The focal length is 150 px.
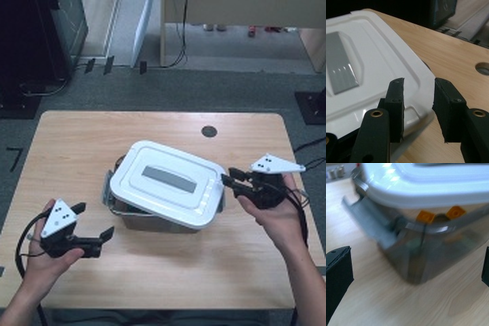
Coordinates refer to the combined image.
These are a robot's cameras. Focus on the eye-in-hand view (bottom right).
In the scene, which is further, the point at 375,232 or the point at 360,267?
the point at 360,267

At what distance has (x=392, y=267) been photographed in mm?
240

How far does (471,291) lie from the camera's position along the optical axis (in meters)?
0.222

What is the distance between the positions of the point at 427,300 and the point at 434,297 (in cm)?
1.2

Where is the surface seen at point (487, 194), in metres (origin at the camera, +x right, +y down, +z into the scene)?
(0.078, -0.049, 0.145)

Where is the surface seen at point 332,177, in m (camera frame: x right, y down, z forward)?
(-1.007, -0.899, 1.943)

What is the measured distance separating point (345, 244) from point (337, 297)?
0.210 metres

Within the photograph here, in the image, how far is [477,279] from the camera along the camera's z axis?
0.779ft

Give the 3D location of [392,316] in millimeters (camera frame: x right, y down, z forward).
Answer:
(-19, 93, 189)

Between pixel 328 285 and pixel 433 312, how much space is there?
16.4 centimetres

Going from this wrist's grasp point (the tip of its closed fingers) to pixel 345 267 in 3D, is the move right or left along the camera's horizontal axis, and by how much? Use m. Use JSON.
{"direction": "left", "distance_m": 0.042}

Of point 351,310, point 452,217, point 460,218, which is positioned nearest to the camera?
point 460,218

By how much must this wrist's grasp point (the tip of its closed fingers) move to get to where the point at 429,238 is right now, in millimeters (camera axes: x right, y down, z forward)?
(11, -13, 4)

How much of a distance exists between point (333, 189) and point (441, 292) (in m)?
0.390

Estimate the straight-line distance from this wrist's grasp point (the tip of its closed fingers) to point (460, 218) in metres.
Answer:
0.051

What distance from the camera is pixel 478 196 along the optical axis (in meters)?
0.141

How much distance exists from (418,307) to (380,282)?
0.217 ft

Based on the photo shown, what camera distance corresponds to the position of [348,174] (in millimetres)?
2079

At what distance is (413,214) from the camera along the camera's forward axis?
1.071 ft

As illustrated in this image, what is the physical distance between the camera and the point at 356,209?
0.165 m

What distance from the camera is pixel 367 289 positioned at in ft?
0.695

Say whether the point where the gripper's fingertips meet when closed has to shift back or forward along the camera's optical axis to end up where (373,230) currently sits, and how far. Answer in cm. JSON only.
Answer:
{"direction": "forward", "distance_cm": 2.9}

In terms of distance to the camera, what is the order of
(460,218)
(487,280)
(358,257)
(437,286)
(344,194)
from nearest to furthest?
1. (487,280)
2. (460,218)
3. (437,286)
4. (358,257)
5. (344,194)

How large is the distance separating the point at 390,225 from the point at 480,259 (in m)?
0.198

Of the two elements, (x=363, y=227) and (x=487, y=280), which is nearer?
(x=487, y=280)

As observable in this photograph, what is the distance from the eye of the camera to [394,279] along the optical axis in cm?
22.6

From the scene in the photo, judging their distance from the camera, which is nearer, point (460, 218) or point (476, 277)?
point (460, 218)
